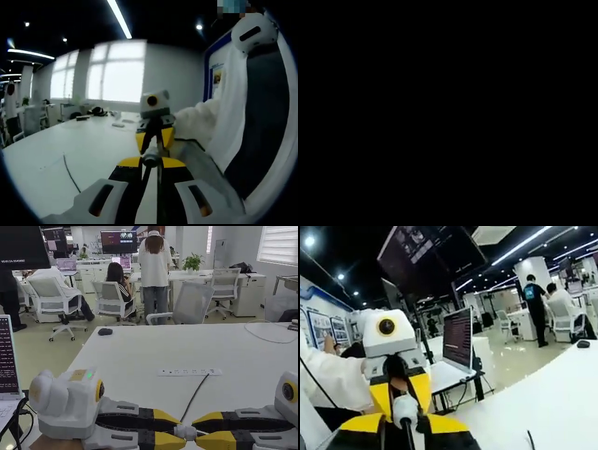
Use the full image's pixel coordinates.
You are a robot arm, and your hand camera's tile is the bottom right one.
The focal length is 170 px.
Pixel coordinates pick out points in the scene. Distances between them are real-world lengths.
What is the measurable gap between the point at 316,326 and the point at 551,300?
12.526 feet

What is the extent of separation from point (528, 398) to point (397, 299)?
1338 millimetres

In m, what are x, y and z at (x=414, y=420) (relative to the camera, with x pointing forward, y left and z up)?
(0.111, 0.023, -0.059)

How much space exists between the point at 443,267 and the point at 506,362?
2941mm

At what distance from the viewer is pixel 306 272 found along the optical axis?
2.126m

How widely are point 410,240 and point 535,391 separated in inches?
31.56

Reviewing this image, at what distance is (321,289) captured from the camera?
8.601 feet

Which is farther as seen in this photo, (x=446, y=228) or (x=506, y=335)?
(x=506, y=335)

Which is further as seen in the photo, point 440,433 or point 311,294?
point 311,294

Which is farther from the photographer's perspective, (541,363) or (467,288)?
(467,288)

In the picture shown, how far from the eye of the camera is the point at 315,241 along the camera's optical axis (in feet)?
5.759

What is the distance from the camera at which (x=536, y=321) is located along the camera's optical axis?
129.19 inches

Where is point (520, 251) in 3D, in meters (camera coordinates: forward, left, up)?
(4.910, -2.550, 2.823)

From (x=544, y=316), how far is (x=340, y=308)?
4.806 meters

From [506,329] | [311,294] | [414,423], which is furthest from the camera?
[506,329]

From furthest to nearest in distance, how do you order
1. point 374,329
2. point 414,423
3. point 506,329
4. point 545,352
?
point 506,329 → point 545,352 → point 374,329 → point 414,423

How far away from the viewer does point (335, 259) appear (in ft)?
8.227

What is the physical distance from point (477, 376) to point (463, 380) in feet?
0.233

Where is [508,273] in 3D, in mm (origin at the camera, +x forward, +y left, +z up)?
(5764, -2292, 2287)

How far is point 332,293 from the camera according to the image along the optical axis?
317.4 cm

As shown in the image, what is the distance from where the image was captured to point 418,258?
2.201 ft

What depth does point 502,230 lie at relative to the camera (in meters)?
2.973

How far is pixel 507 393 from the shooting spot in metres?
0.693
